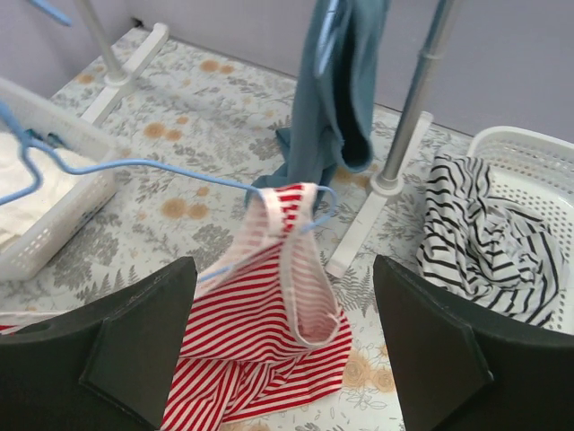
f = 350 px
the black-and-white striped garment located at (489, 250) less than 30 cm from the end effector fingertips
no
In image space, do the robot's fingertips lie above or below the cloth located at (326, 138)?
below
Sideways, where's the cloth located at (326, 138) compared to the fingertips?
right by 4.4 cm
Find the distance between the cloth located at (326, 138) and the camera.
39.6 cm
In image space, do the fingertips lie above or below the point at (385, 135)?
below
